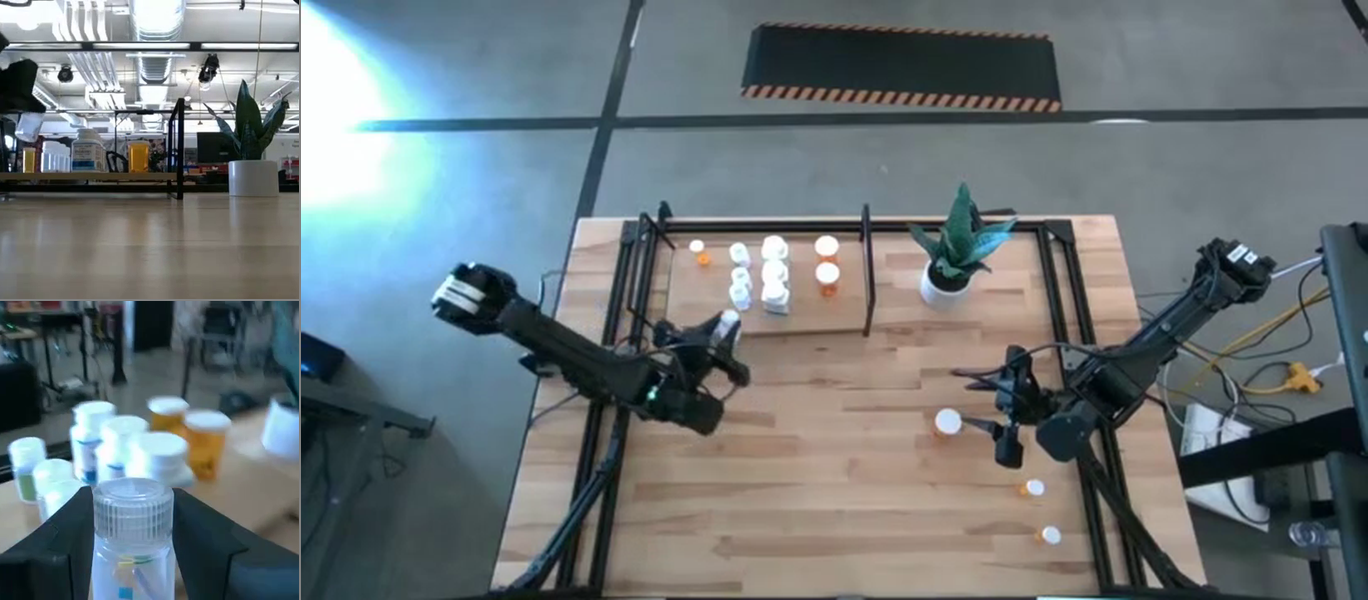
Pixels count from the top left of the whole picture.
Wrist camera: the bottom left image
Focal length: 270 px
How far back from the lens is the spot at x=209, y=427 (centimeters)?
27.8 centimeters
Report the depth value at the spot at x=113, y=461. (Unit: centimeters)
22.8 centimeters
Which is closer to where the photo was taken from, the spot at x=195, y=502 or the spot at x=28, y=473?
the spot at x=195, y=502
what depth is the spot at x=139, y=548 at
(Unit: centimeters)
10.1 centimeters
